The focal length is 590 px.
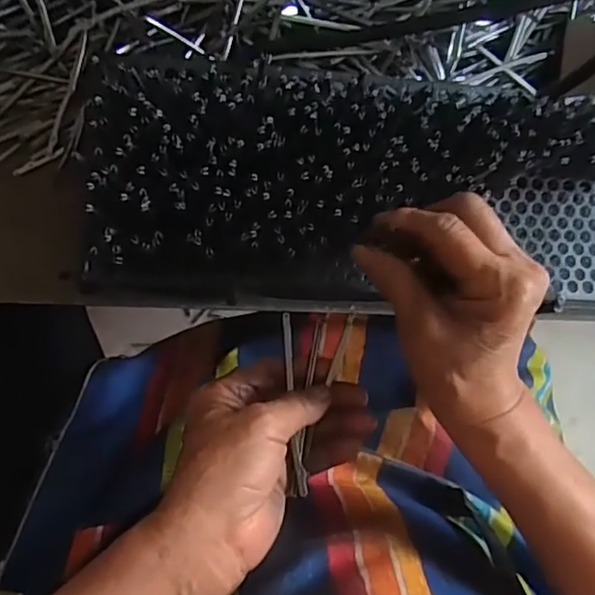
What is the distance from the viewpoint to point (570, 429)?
3.408 ft

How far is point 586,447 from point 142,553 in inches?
38.61

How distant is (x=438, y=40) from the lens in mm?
461

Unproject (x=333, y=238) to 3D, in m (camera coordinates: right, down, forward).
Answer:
(0.021, -0.034, 0.343)

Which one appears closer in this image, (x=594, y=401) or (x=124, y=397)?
(x=124, y=397)

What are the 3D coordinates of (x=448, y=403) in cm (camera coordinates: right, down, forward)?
(7.7, 5.4, 30.0)

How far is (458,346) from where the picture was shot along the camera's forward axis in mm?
287

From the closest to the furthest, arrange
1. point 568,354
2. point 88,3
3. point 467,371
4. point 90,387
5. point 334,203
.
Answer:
point 467,371, point 334,203, point 88,3, point 90,387, point 568,354

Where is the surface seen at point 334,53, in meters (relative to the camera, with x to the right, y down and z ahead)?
(0.028, -0.181, 0.438)

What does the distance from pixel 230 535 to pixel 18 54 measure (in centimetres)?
35.4

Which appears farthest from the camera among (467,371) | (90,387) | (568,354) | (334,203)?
(568,354)

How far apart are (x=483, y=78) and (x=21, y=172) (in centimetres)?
36.6

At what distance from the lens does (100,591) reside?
264 millimetres

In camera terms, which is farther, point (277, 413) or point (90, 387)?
point (90, 387)

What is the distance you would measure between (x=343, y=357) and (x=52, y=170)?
0.885ft

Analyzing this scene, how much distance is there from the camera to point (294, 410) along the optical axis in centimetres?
31.9

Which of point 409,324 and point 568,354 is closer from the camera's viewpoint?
point 409,324

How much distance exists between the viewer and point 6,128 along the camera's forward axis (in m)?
0.432

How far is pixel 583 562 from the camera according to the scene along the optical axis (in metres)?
0.298

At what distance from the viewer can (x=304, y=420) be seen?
1.063ft

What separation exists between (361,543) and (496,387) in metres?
0.114

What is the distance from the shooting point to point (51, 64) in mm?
416

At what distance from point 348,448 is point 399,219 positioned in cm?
13.7
